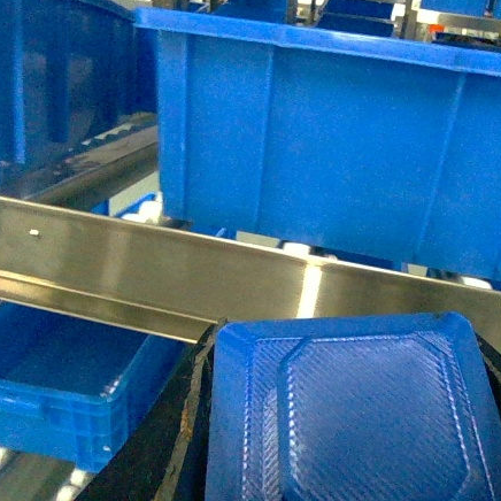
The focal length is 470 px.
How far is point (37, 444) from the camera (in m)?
0.762
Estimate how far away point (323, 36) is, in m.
0.312
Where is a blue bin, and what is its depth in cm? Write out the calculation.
Pixel: (365, 408)
Edges: (212, 407), (495, 407)
Apparent span = 495 - 212 = 283 px
True span ≈ 4.5 cm
Distance = focal length * true span / apparent span = 470 * 4.5 / 283 = 7.5 cm
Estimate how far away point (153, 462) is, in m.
0.062
